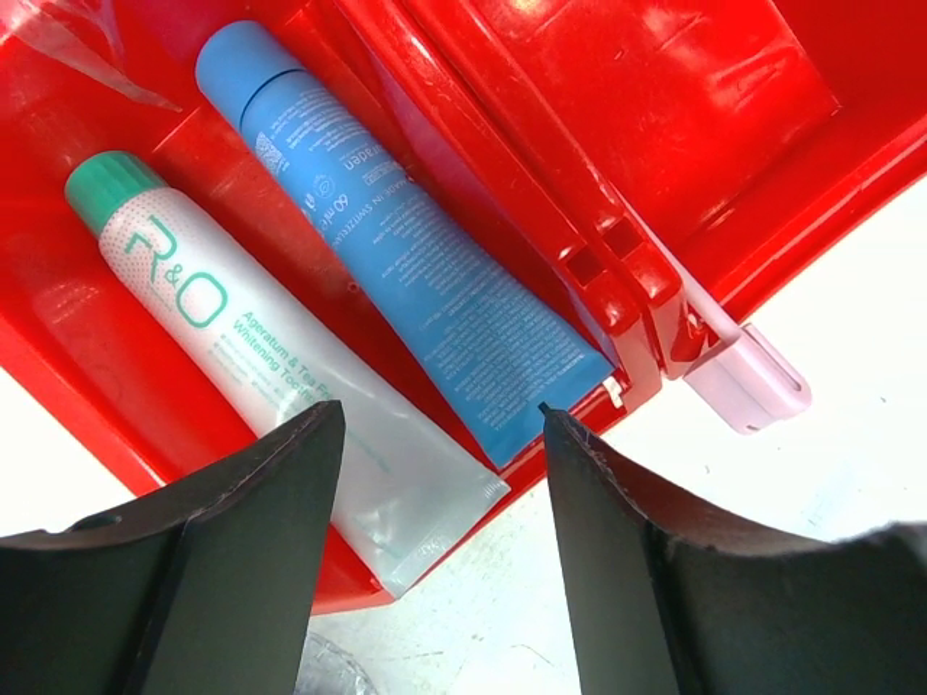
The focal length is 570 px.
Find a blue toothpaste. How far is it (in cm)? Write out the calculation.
Position in the image: (500, 355)
Endpoints: (198, 59), (540, 401)
Apparent size = √((540 - 198)² + (401 - 59)²) = 484 px
Real size ≈ 14.1 cm
Distance from the camera = focal length · real size / apparent size = 570 · 14.1 / 484 = 16.6 cm
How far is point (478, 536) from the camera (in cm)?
22.5
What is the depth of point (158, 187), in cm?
17.1
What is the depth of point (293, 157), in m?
0.161
